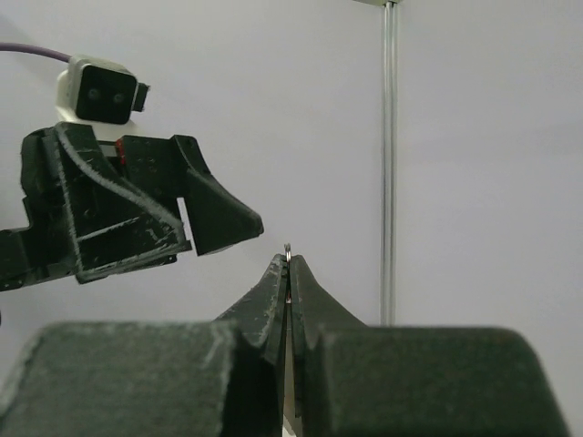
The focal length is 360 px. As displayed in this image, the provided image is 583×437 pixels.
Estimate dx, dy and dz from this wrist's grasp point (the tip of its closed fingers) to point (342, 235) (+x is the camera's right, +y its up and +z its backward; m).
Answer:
(0.131, -0.019, -0.773)

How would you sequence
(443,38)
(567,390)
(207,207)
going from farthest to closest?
(443,38)
(567,390)
(207,207)

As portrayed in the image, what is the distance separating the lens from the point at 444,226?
81.7cm

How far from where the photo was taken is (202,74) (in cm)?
73.8

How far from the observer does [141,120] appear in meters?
0.70

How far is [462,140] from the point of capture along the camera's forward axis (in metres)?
0.76

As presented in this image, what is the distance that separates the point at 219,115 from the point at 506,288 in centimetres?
68.3

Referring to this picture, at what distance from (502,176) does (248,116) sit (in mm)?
537

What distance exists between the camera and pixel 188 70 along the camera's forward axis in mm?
725

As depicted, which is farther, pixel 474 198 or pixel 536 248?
pixel 474 198

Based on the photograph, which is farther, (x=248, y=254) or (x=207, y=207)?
(x=248, y=254)

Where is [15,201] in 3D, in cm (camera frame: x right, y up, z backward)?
(-48.7, 3.4, -61.4)

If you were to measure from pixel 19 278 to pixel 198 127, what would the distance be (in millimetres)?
499

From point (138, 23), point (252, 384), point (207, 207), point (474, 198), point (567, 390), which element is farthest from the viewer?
point (474, 198)

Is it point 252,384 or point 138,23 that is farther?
point 138,23

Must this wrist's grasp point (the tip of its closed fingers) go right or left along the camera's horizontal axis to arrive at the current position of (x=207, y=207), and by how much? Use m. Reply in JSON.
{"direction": "left", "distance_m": 0.060}

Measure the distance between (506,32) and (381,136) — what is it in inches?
13.88

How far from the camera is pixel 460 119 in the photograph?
762 millimetres

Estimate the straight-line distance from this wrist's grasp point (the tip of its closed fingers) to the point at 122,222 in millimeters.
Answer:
118

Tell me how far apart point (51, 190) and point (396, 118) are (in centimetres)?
83.2

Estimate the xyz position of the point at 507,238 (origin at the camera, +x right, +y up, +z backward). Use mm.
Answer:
(416, -33, -681)

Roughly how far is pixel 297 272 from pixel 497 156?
28.08 inches

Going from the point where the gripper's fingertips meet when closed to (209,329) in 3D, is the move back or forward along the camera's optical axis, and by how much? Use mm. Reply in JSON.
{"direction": "back", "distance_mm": 115}

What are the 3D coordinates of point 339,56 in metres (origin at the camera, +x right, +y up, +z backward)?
(0.115, 0.406, -0.871)

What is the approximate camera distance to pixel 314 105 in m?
0.85

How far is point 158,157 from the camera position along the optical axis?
272 mm

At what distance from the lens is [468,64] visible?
28.97 inches
